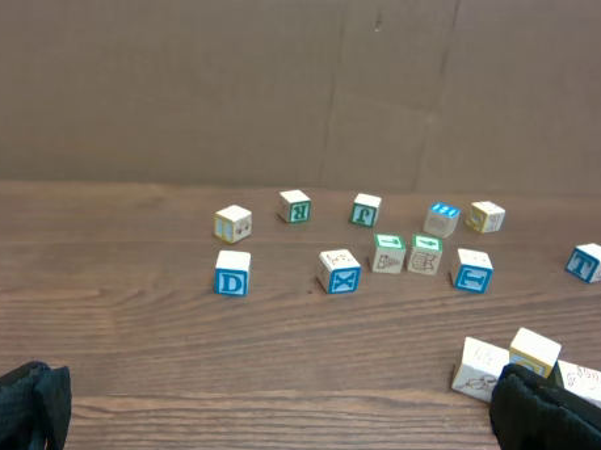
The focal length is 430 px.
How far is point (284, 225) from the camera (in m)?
0.526
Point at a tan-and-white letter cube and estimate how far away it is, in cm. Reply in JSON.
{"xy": [483, 361], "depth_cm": 30.2}
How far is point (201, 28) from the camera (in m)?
0.530
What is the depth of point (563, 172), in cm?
65.7
